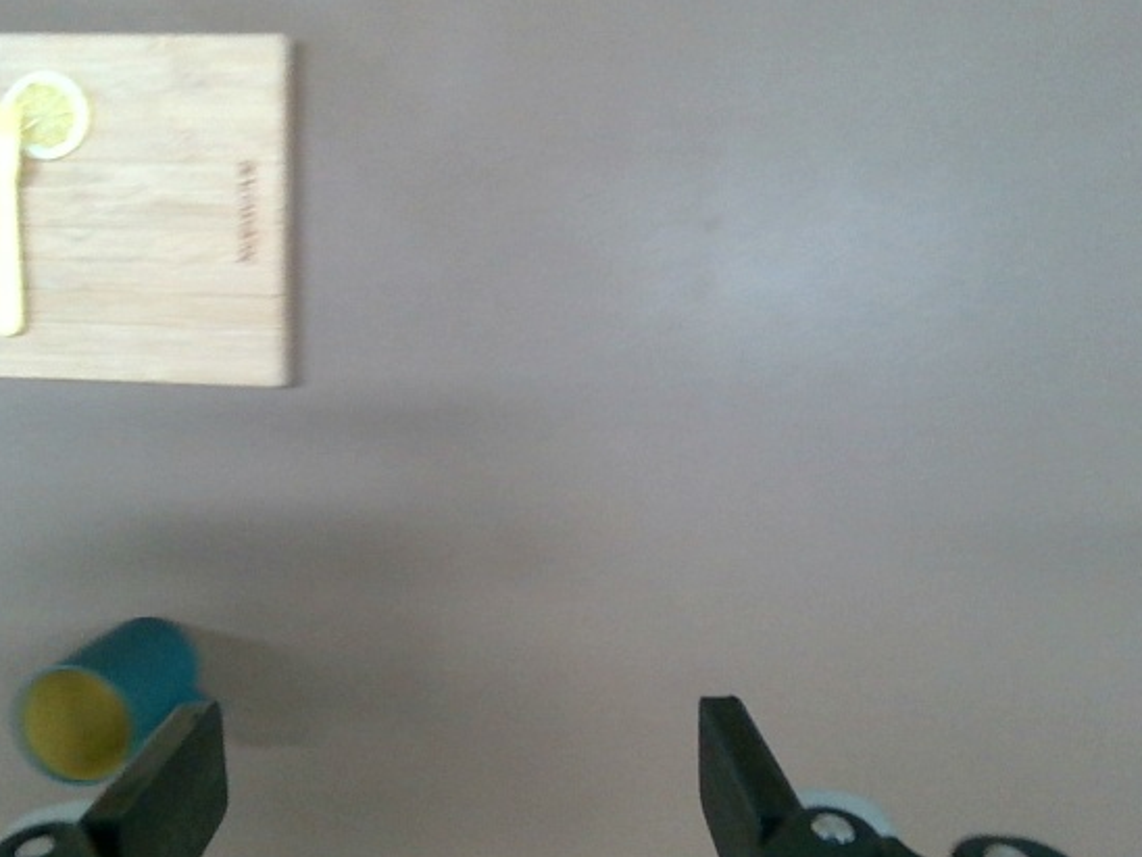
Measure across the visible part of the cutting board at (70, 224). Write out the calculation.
True size: about 23.8 cm
Endpoints: (70, 34), (70, 378)
Size in pixels = 378 - 34 = 344 px
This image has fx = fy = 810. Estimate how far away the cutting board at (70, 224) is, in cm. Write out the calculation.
Depth = focal length * true size / size in pixels = 810 * 23.8 / 344 = 56.0 cm
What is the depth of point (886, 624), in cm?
56.2
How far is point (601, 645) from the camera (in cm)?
58.0
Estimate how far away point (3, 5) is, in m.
0.564
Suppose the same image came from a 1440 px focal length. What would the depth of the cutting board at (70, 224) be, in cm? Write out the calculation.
Depth = focal length * true size / size in pixels = 1440 * 23.8 / 344 = 99.6 cm
